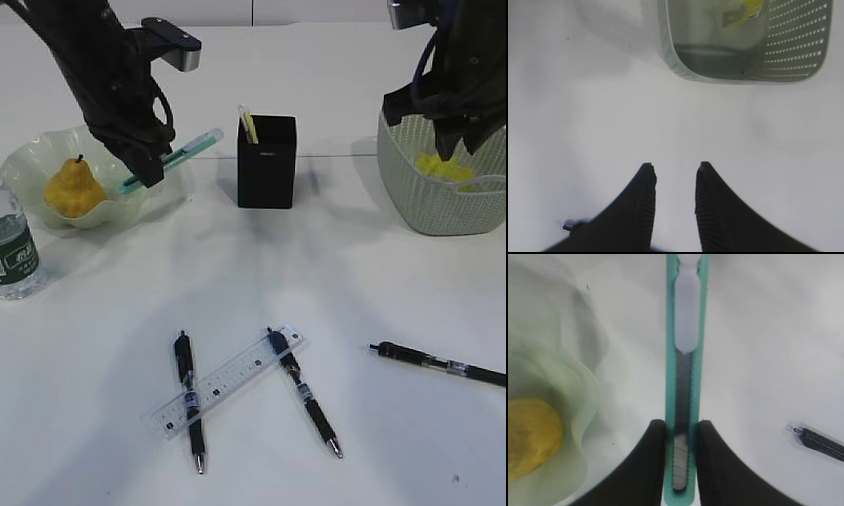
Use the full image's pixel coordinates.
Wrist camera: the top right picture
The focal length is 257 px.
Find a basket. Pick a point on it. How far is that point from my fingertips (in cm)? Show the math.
Where the fingertips would meet: at (674, 170), depth ≈ 12.1 cm
Basket: at (681, 63), depth ≈ 21.1 cm
Ahead = object depth - fingertip depth = 21.1 - 12.1 = 9.0 cm
Right of the fingertips ≈ 0.5 cm
Down from the fingertips ≈ -6.8 cm
Total distance = sqrt(ahead^2 + right^2 + down^2) = sqrt(9.0^2 + 0.5^2 + (-6.8)^2) = 11.3 cm
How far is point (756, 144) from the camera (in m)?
0.33
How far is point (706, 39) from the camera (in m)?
0.31
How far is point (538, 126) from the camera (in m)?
0.27
